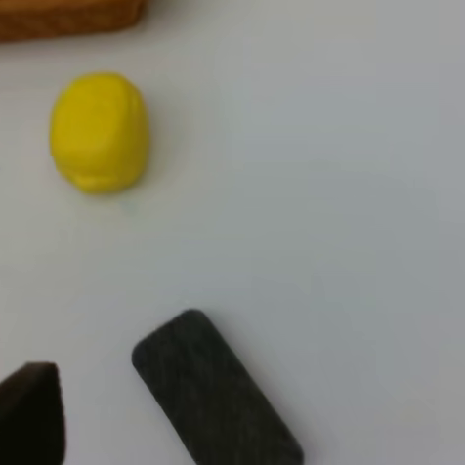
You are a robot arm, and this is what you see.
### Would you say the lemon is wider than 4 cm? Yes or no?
yes

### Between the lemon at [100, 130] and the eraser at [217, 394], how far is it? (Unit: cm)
16.7

